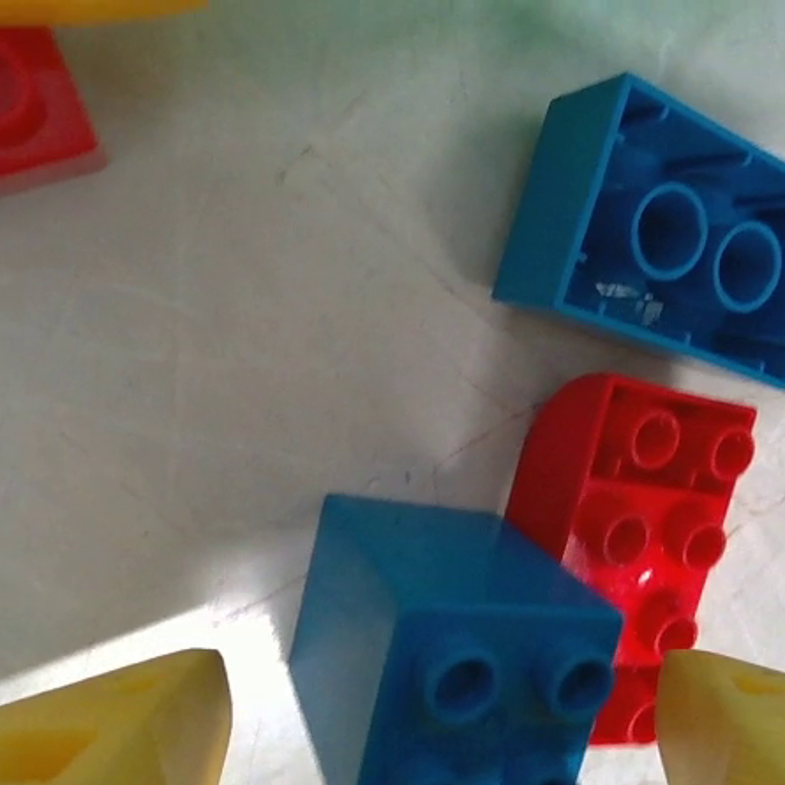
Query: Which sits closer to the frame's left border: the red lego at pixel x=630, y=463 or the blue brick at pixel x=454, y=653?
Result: The blue brick.
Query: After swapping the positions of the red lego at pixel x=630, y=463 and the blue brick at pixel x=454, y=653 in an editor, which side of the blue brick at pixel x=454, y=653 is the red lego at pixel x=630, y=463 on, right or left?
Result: Left.
